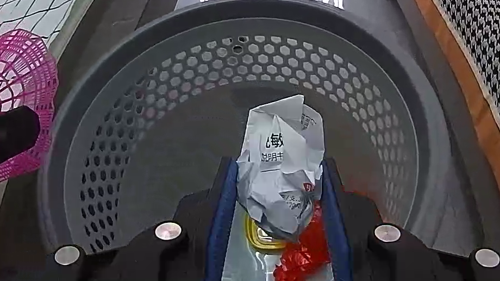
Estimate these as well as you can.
- breadth of the paper @ (282, 147) (centimeters): 3.1
- direct distance the paper @ (282, 147)–the grey basket @ (143, 132) (centimeters): 21.9
- the paper @ (282, 147) overall length (centimeters): 5.3
